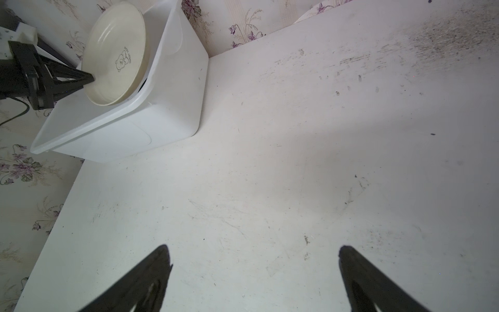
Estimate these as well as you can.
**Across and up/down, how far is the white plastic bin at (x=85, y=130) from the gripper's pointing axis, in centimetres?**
left by 32.0 / down by 2.3

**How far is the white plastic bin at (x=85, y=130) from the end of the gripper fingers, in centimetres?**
40.9

